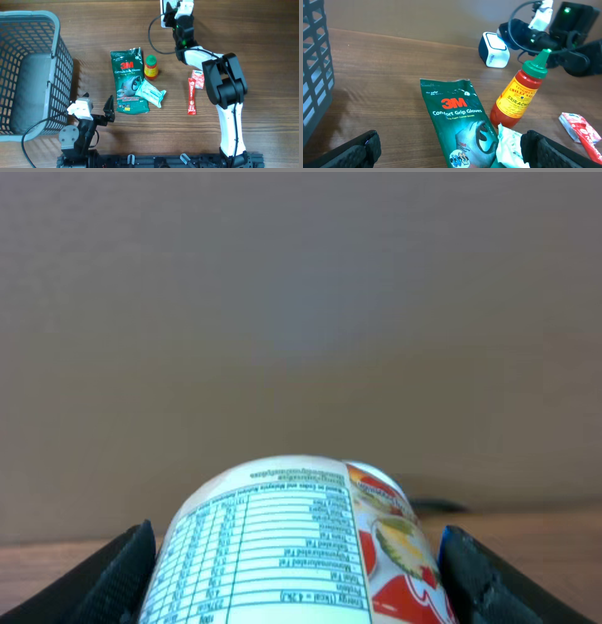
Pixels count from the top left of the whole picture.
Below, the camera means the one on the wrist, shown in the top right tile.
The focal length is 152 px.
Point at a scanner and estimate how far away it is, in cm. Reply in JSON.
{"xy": [494, 50], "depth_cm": 52.3}
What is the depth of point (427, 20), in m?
0.56
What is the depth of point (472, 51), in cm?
62.2
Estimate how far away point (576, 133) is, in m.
0.35
